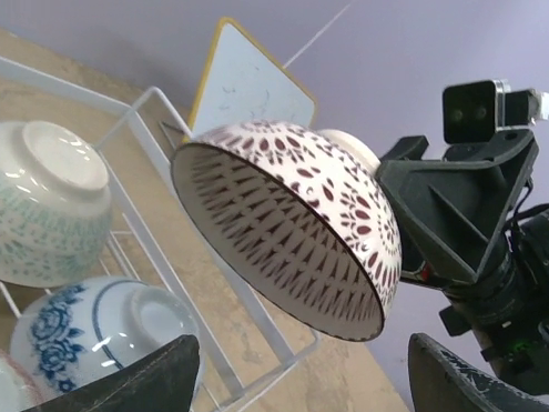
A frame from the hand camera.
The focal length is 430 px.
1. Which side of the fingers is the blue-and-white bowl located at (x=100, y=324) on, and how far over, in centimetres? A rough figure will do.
11 cm left
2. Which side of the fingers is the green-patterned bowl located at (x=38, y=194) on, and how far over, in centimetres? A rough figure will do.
15 cm left
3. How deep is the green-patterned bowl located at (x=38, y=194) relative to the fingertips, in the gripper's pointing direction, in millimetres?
approx. 113 mm
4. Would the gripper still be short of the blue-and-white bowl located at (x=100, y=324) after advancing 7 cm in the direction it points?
no
